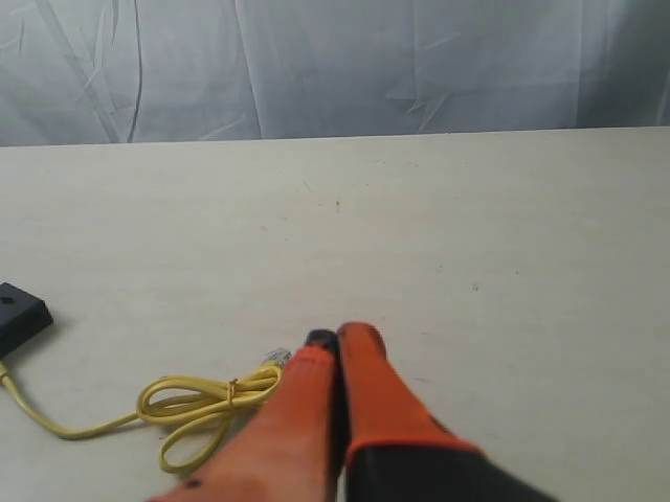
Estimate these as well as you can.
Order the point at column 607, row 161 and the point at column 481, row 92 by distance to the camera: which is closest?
The point at column 607, row 161
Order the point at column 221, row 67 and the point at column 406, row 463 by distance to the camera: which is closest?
The point at column 406, row 463
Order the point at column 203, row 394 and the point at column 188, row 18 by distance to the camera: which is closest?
The point at column 203, row 394
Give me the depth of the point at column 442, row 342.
About 36.6 centimeters
